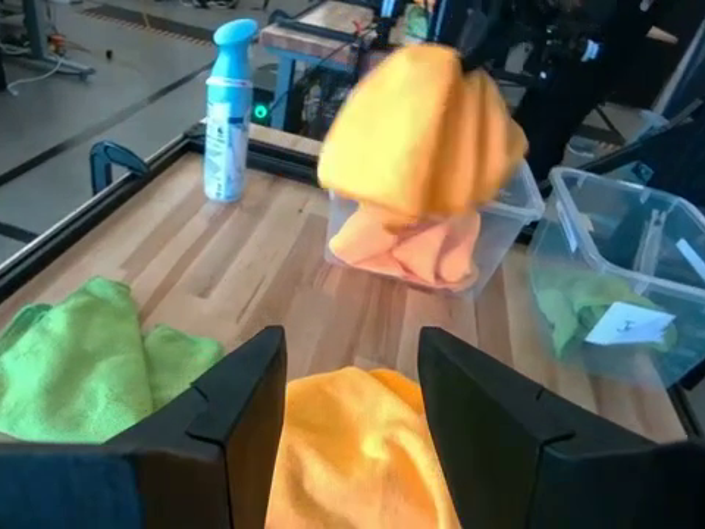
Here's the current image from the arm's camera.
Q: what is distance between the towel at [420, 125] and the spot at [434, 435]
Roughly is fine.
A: Roughly 37 cm
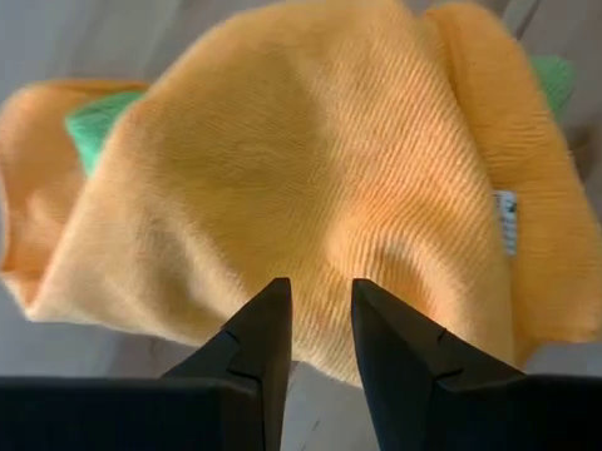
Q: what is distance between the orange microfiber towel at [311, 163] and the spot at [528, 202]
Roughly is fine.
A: Roughly 7 cm
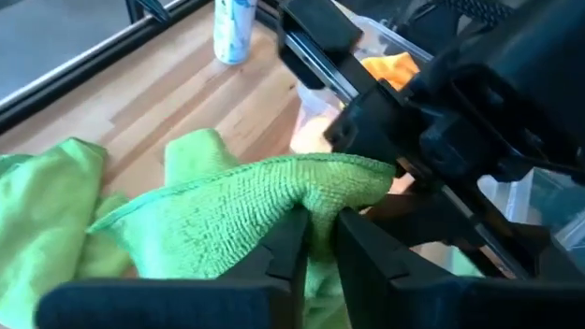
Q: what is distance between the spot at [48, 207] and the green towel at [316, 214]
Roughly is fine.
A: Roughly 36 cm
